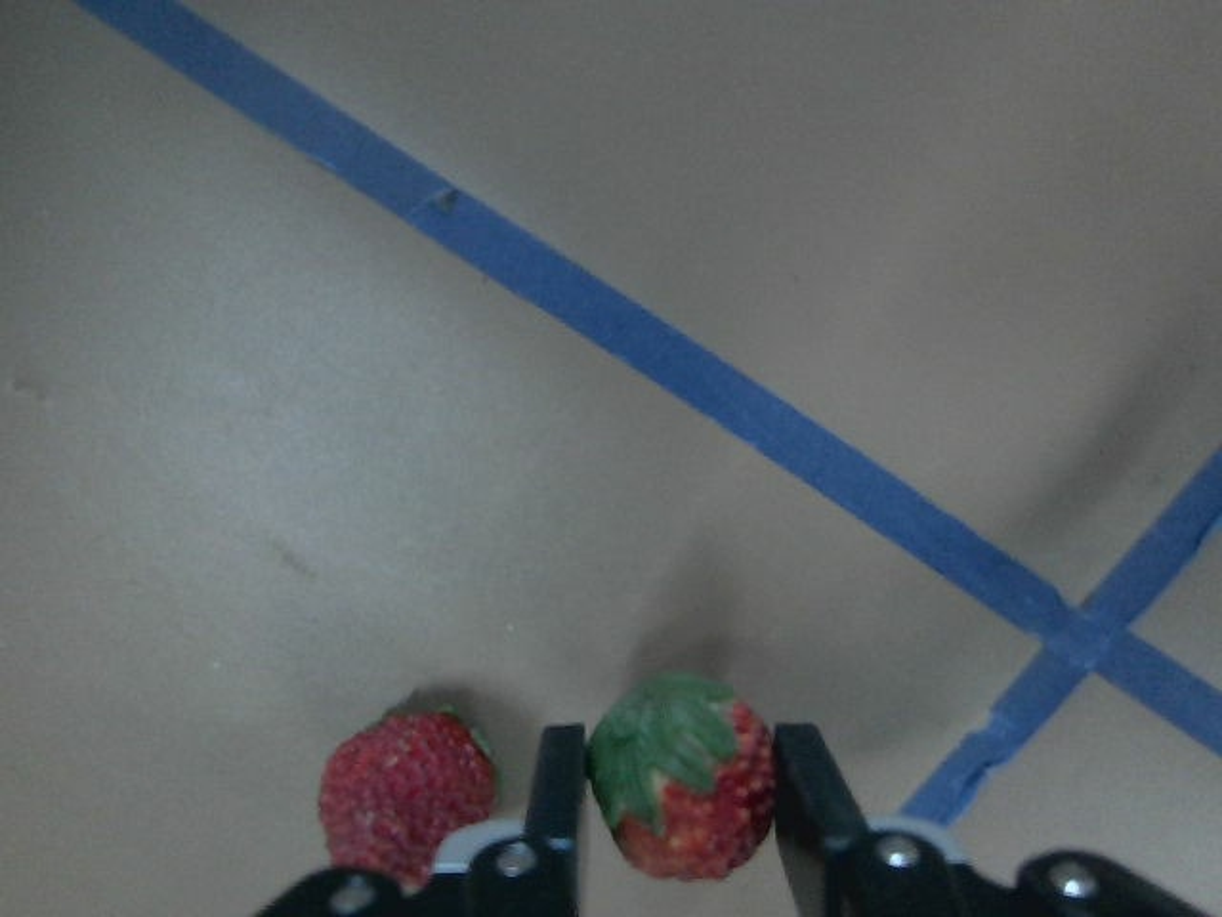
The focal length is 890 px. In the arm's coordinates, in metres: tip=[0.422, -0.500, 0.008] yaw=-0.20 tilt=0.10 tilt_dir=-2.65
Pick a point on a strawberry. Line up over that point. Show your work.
Strawberry: at (680, 753)
Where the gripper would land: (681, 780)
Offset right in the image: about 0.001 m
Offset up in the image: about 0.017 m
Image right, in the arm's axes = (cos(yaw), sin(yaw)) = (cos(-0.20), sin(-0.20)) = (0.980, -0.199)
Image up, in the arm's axes = (-sin(yaw), cos(yaw)) = (0.199, 0.980)
Move = offset right * image right + offset up * image up = 0.001 * (0.980, -0.199) + 0.017 * (0.199, 0.980) = (0.004, 0.016) m
Goal = tip + move = (0.422, -0.500) + (0.004, 0.016) = (0.426, -0.484) m
Distance to move = sqrt(0.004^2 + 0.016^2) = 0.016 m
Lined up to begin with (within 0.02 m)? 0.016 < 0.02, so yes
